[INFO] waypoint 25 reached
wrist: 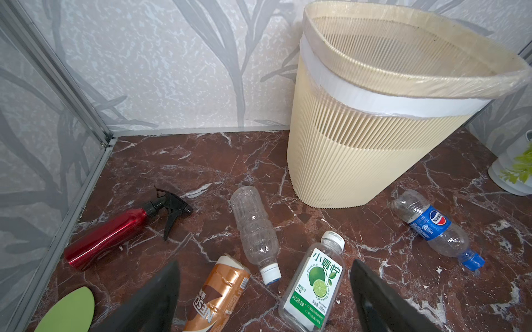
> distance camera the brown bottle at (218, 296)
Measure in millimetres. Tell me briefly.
Close to 265 millimeters.
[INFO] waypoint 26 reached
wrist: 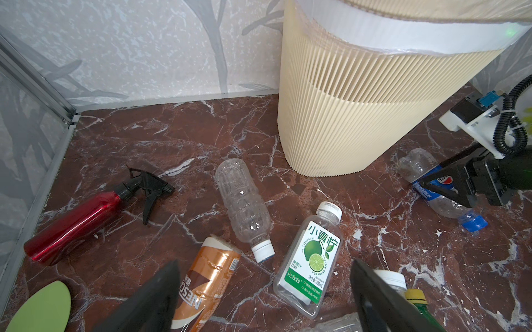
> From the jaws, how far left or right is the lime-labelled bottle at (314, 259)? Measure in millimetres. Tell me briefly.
75 millimeters right, approximately.
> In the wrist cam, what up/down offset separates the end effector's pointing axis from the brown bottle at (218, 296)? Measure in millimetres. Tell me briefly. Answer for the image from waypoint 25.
Around 187 millimeters down, I think.
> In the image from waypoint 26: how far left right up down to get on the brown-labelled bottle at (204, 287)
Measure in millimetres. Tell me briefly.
Just 75 millimeters left and 148 millimeters down.
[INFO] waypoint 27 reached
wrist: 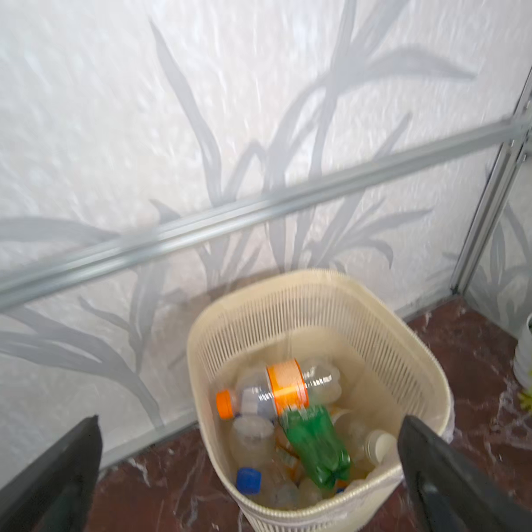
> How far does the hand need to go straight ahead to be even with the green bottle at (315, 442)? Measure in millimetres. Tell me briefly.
About 198 millimeters, forward only.
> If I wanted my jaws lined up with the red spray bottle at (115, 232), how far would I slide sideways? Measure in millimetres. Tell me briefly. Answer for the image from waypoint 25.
About 259 millimeters left, I think.
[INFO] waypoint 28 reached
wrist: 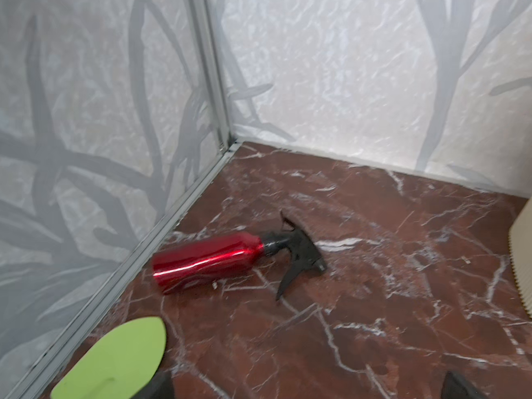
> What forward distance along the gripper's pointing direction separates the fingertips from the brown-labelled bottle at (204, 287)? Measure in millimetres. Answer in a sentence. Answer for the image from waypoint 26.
That'd be 86 millimeters.
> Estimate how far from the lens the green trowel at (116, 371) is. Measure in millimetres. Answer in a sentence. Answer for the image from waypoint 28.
I'd say 261 millimeters.
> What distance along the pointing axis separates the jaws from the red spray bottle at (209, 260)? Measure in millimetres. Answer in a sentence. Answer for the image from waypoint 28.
I'd say 200 millimeters.
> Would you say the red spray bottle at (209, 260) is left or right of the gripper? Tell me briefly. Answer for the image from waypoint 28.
left
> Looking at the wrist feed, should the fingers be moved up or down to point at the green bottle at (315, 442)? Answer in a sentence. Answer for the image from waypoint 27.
It has to go down to point at the green bottle at (315, 442).
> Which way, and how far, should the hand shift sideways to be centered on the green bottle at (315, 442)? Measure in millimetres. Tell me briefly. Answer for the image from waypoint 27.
94 millimeters right or so.
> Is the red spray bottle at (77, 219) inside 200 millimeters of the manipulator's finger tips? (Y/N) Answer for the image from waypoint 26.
N
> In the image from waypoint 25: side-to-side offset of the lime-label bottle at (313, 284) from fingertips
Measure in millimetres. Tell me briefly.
Approximately 81 millimeters right.
